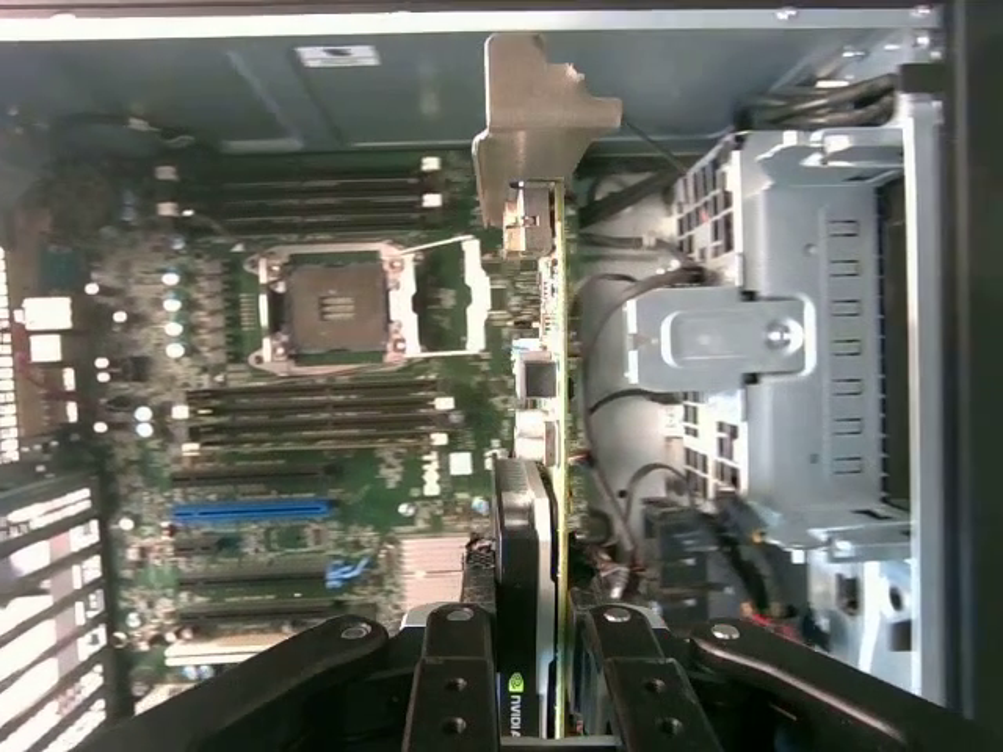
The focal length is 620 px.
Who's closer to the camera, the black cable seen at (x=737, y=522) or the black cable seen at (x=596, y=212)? The black cable seen at (x=737, y=522) is closest.
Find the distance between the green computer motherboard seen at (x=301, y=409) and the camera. The green computer motherboard seen at (x=301, y=409) sits about 36.0 centimeters away.
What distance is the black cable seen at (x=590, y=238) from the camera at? Somewhere near 38.1 centimeters.
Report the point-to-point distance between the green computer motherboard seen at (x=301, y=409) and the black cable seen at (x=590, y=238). That's roughly 20.2 centimeters.
